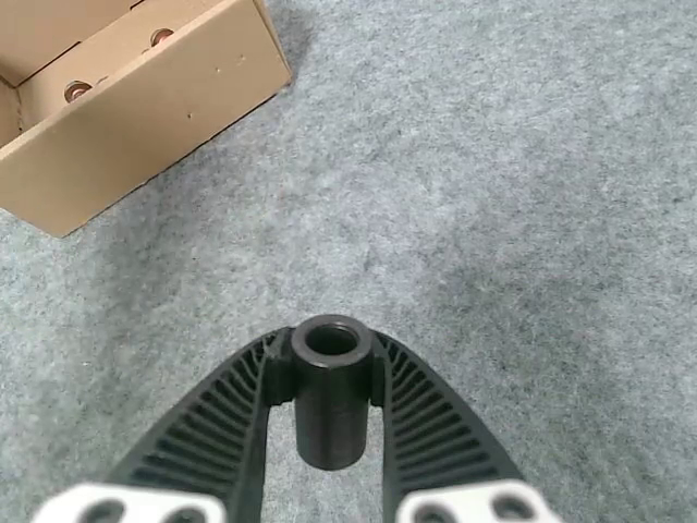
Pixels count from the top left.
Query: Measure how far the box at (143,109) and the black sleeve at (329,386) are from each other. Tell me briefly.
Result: Somewhere around 0.236 m.
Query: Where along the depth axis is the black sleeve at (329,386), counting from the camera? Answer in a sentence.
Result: It's 0.117 m away.
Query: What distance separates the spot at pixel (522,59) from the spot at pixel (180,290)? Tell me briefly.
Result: About 0.238 m.
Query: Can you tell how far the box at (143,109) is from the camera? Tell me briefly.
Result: Estimated at 0.285 m.
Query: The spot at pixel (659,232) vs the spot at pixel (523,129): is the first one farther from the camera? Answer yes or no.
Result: No
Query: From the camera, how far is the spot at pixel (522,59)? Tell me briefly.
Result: Approximately 0.288 m.
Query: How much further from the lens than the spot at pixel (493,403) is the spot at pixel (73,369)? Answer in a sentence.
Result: The spot at pixel (73,369) sits 0.061 m further back.
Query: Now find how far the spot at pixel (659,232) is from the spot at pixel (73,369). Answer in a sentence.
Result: It comes to 0.309 m.
